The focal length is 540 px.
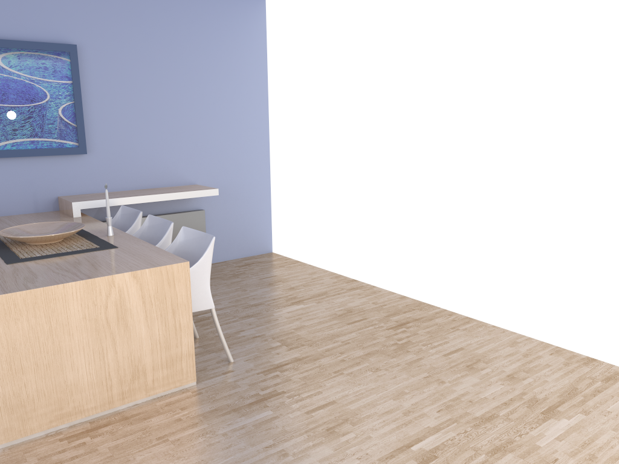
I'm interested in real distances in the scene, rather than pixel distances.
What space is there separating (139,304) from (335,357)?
1.26m

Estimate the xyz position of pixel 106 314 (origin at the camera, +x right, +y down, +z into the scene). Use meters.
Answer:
(-1.00, 0.41, 2.65)

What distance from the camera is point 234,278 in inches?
200

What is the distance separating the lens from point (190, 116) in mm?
5225

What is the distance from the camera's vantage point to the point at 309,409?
2.75m

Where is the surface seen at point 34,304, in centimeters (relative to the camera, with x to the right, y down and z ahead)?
(-125, 33, 244)

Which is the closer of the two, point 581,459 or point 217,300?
point 581,459

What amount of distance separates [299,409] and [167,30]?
3767mm

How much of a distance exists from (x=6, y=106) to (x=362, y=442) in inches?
146

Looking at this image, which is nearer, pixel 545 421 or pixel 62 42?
pixel 545 421

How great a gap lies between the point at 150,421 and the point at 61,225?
5.32ft

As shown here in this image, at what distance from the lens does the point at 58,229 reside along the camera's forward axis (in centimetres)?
357

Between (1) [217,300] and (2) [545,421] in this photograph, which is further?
(1) [217,300]

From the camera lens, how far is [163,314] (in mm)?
2834

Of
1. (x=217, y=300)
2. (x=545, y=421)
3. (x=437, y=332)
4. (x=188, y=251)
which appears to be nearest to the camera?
(x=545, y=421)

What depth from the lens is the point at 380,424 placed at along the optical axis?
102 inches

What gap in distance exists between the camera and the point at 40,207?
4.54 meters

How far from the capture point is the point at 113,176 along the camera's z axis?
4.86m

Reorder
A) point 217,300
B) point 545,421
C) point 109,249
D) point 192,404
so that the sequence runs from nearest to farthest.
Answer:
point 545,421, point 192,404, point 109,249, point 217,300

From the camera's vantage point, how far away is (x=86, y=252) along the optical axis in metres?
3.10

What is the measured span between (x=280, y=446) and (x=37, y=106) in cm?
345

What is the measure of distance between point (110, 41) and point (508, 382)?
13.6ft

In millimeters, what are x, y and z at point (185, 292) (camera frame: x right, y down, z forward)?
(-667, 328, 2892)
